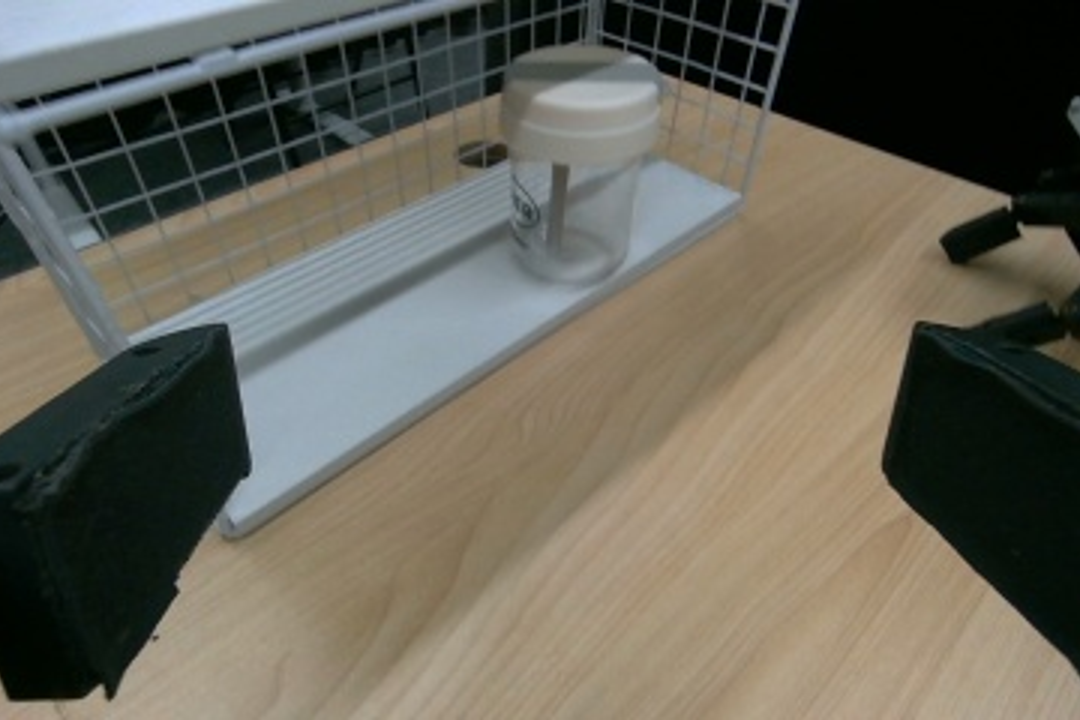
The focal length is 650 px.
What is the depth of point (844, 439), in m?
0.332
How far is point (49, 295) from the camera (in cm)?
40.4
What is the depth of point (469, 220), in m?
0.441
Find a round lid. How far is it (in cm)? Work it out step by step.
Location: (583, 88)
Opposite edges: (502, 105), (658, 105)
Apparent span = 658 - 502 = 156 px
Physical span ≈ 7.6 cm
Distance = focal length * physical span / apparent span = 650 * 7.6 / 156 = 31.7 cm
